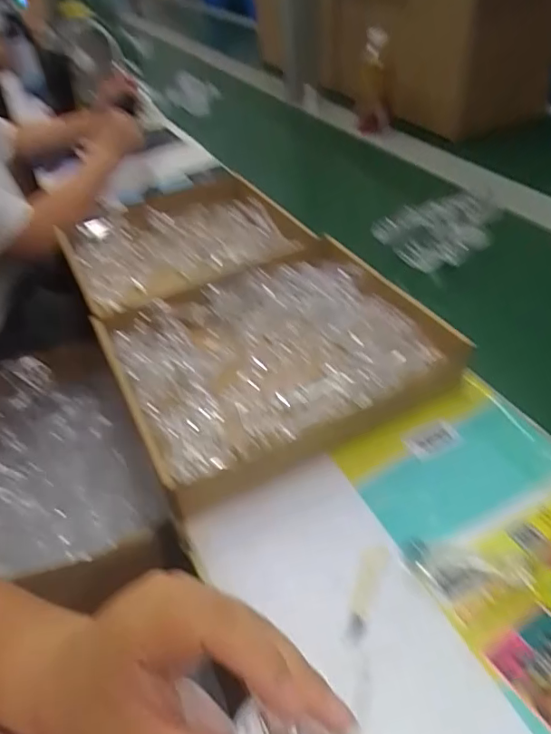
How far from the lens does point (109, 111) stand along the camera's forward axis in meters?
0.980

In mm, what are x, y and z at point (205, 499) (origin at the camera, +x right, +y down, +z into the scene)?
(-58, 110, 431)

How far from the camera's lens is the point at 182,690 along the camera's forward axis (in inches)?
7.28

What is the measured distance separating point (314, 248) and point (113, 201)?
15.93 inches

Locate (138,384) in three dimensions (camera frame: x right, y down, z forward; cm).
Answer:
(-14.2, 1.8, 53.9)

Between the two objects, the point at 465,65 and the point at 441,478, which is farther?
the point at 465,65

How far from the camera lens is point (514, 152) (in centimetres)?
105.0

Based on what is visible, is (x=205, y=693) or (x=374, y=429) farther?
(x=374, y=429)

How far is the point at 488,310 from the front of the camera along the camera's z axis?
29.74 inches

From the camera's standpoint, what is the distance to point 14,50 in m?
1.444

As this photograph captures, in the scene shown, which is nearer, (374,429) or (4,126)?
(374,429)

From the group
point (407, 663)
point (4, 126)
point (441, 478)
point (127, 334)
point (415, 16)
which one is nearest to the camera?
point (407, 663)

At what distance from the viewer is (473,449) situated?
48.0 cm

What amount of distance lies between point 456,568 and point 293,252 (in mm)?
429

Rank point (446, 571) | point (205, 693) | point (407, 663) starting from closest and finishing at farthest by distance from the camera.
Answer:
1. point (205, 693)
2. point (407, 663)
3. point (446, 571)

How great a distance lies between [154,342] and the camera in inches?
23.70

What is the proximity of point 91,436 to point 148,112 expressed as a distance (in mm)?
708

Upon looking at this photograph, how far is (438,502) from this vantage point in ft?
1.475

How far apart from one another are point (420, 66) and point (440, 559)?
100.8 centimetres

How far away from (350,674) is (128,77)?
108.9cm

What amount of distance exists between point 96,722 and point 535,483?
1.251 feet

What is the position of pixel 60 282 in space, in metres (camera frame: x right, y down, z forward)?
(-0.414, -0.163, 1.005)

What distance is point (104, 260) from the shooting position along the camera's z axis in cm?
76.3
